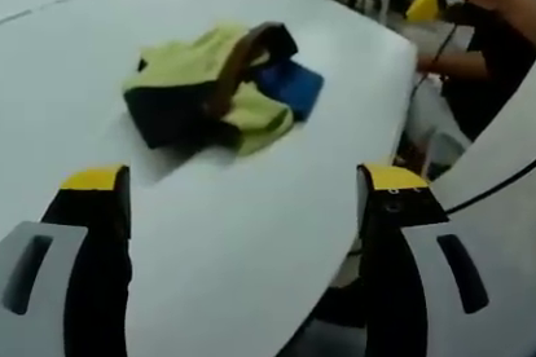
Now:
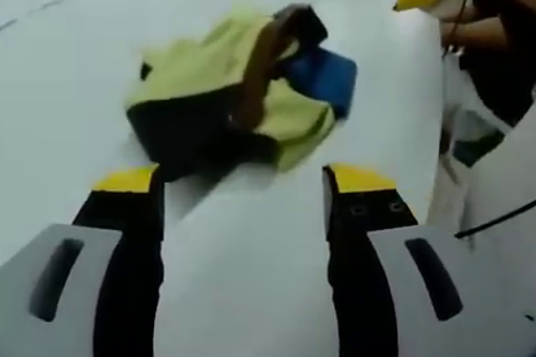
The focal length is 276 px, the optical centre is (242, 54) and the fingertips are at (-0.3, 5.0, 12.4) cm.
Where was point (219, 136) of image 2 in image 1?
[193, 120]
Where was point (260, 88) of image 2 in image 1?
[231, 86]
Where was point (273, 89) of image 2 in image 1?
[242, 89]
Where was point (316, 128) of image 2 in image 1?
[275, 125]
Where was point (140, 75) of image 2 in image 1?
[137, 68]
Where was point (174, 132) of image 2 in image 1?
[159, 112]
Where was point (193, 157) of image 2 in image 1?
[175, 135]
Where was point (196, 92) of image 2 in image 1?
[180, 84]
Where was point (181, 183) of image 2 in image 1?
[158, 151]
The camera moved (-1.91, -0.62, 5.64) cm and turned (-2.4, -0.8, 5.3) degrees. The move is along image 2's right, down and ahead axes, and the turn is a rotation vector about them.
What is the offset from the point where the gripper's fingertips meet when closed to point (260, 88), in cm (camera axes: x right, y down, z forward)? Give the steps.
Match in image 1: (231, 86)
Lens distortion: small
Corrected for the turn = (231, 86) rotated by (2.4, 0.8, -5.3) degrees = (237, 75)
Shift in x = 237 - 260 = -23 px
Pixels from centre = 237 - 242 = -5 px
Depth = (focal length · move right - pixels from centre · move ahead) / shift = (276 · (-1.91) - (-5) · 5.64) / (-23) = (-527.16 - (-28.2)) / (-23) = -498.96 / (-23) = 21.7 cm
Right of the camera = (x - centre x) · depth / focal length = (260 - 242) · 21.7 / 276 = 1.4 cm
Down from the camera = (y - centre y) · depth / focal length = (88 - 54) · 21.7 / 276 = 2.7 cm
From the fingertips = (right, down, depth) - fingertips = (1.4, 2.7, 21.7) - (-0.3, 5.0, 12.4) = (1.7, -2.3, 9.3) cm
If I closed now, would that point be between the fingertips? no
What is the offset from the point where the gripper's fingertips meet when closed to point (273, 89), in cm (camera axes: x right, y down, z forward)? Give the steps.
Match in image 1: (242, 89)
Lens distortion: small
Corrected for the turn = (242, 89) rotated by (2.4, 0.8, -5.3) degrees = (249, 77)
Shift in x = 249 - 273 = -24 px
Pixels from centre = 249 - 242 = 7 px
Depth = (focal length · move right - pixels from centre · move ahead) / shift = (276 · (-1.91) - 7 · 5.64) / (-24) = (-527.16 - 39.48) / (-24) = -566.64 / (-24) = 23.6 cm
Right of the camera = (x - centre x) · depth / focal length = (273 - 242) · 23.6 / 276 = 2.7 cm
Down from the camera = (y - centre y) · depth / focal length = (89 - 54) · 23.6 / 276 = 3.0 cm
From the fingertips = (right, down, depth) - fingertips = (2.7, 3.0, 23.6) - (-0.3, 5.0, 12.4) = (3.0, -2.0, 11.2) cm
If I closed now, would that point be between the fingertips? no
